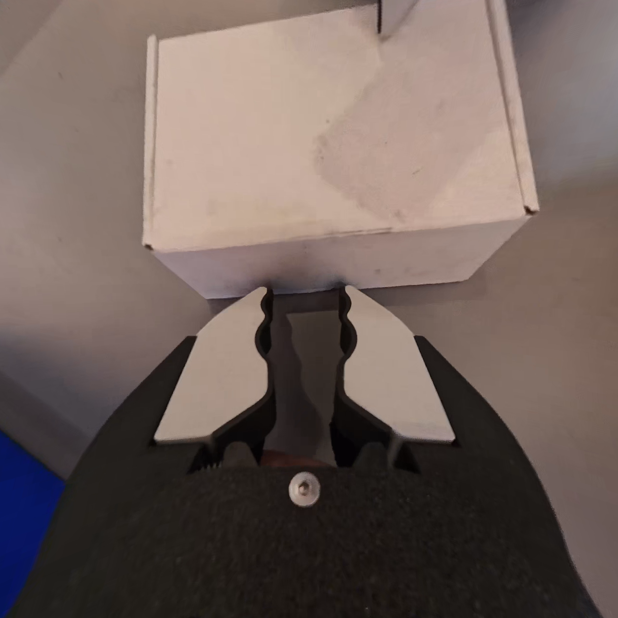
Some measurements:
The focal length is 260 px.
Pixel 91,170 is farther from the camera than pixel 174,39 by 0.057 metres.
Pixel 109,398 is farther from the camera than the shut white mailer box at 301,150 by 0.048 metres.
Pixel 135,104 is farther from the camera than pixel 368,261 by 0.063 metres.
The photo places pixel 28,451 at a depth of 0.153 metres.
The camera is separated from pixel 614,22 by 0.159 metres.
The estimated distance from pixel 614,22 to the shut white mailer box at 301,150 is 0.228 metres.
